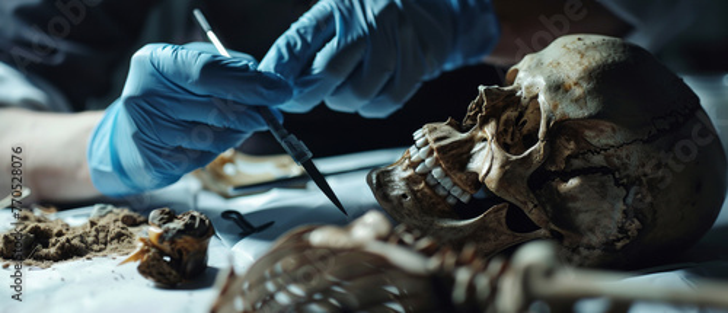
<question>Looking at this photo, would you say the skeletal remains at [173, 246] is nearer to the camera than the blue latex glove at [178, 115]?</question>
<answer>yes</answer>
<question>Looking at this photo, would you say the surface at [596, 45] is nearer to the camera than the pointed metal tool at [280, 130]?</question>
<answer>yes</answer>
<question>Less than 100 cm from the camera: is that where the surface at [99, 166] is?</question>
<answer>yes</answer>
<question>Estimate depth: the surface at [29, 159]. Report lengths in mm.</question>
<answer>682 mm</answer>
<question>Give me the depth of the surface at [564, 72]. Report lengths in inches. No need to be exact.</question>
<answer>18 in</answer>
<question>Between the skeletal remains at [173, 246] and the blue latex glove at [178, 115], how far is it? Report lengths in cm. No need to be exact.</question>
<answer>12 cm</answer>
